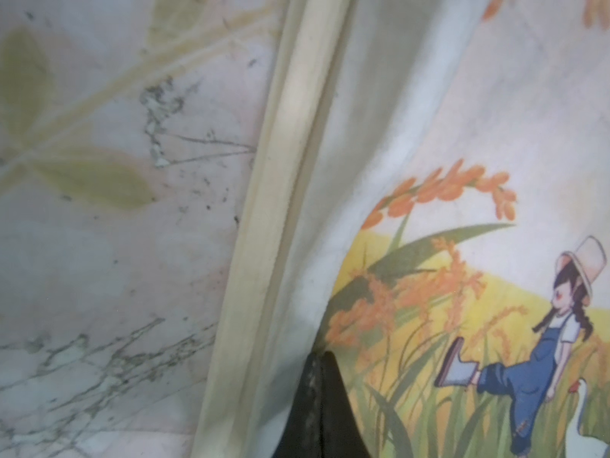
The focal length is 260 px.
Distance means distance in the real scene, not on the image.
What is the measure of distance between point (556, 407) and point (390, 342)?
0.419ft

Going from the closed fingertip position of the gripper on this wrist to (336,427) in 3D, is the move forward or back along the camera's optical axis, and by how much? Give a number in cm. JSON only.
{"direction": "back", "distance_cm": 3.3}

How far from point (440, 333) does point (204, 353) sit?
9.6 cm

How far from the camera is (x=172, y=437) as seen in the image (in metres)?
0.100

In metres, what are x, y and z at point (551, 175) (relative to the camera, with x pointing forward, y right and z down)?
(0.097, 0.099, -0.020)

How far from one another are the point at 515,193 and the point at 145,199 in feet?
0.430

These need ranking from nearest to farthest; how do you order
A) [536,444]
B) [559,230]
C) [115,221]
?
1. [115,221]
2. [559,230]
3. [536,444]

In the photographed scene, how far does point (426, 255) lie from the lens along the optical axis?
96 millimetres

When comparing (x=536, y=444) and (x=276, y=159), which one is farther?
(x=536, y=444)

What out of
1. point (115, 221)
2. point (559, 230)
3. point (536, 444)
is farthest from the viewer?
point (536, 444)

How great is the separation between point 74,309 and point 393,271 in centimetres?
10.6

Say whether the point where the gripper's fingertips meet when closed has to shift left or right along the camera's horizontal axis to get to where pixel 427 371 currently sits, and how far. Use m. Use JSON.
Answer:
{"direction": "right", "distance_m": 0.049}

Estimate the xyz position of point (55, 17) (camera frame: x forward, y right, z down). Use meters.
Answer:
(0.071, -0.065, -0.052)

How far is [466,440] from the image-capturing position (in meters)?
0.126

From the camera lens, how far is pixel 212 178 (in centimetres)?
8.7

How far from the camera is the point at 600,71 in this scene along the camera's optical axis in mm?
86

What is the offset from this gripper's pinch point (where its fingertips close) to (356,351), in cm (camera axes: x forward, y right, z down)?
(0.7, 1.4, -0.2)

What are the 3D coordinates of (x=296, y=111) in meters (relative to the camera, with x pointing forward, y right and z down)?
(0.083, -0.003, -0.036)

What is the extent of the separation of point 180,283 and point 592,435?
263 mm

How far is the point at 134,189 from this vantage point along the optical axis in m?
0.082

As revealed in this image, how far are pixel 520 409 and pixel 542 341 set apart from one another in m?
0.038

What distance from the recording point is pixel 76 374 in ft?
0.291

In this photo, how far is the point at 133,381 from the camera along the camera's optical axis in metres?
0.093

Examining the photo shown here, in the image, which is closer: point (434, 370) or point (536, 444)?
point (434, 370)

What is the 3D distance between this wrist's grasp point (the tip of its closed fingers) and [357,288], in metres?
0.030

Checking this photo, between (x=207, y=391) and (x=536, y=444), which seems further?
(x=536, y=444)

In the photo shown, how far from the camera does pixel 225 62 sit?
0.081 m
